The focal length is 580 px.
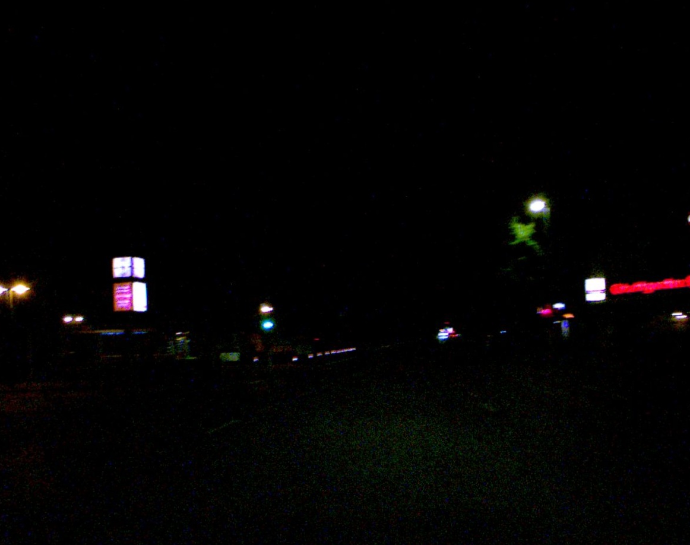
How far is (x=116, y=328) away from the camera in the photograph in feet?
154

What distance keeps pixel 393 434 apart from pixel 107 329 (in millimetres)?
42926

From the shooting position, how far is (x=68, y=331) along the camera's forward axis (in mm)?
45955

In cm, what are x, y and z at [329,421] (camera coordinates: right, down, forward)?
(-29, 271, 1049)

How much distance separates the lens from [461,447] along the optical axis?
304 inches

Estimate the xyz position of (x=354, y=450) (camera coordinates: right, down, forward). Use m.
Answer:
(0.13, 2.39, 7.65)

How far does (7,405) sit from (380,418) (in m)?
11.4

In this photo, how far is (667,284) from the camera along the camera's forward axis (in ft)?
96.6

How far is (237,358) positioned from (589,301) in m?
25.2

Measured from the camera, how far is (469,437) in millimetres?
8580

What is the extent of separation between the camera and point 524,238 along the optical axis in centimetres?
3103

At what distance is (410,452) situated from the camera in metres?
7.34

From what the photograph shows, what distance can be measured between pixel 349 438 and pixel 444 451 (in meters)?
1.73

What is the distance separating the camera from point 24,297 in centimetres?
2401

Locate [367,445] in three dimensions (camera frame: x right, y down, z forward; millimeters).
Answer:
(320, 2402, 7928)

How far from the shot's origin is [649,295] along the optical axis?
1184 inches
